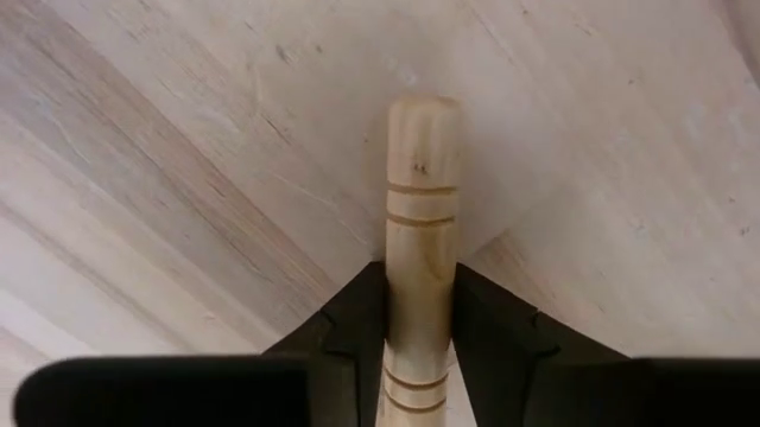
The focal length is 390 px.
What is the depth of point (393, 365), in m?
0.095
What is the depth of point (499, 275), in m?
0.106
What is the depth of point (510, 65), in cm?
8.7
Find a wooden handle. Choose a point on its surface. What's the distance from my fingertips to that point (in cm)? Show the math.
Where the fingertips would meet: pixel (418, 284), depth ≈ 11.0 cm
Wooden handle: pixel (423, 123), depth ≈ 8.0 cm
Ahead = object depth - fingertip depth = 8.0 - 11.0 = -3.0 cm
Right of the fingertips ≈ -0.2 cm
Down from the fingertips ≈ -3.8 cm
Distance = √(ahead² + right² + down²) = √((-3.0)² + (-0.2)² + (-3.8)²) = 4.8 cm
